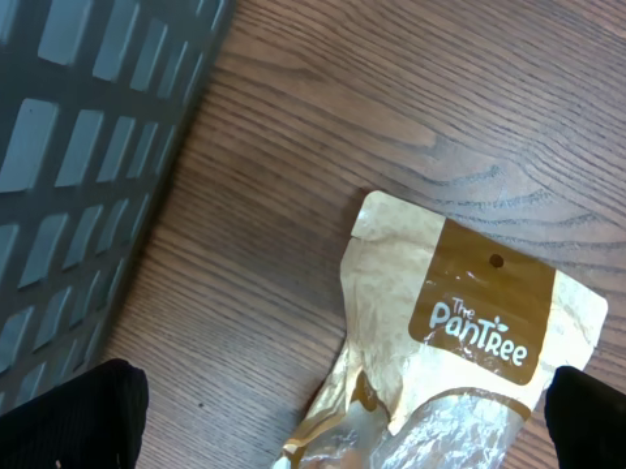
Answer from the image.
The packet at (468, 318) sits 0.13 m from the gripper's fingertips.
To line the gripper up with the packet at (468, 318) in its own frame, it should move 0.06 m right and 0.06 m down.
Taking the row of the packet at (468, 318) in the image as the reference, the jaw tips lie below it.
